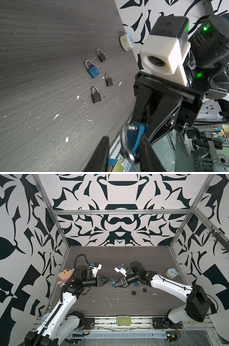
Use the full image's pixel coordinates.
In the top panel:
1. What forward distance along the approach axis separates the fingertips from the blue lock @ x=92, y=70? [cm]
29.7 centimeters
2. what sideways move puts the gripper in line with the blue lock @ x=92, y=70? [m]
left: 0.102 meters
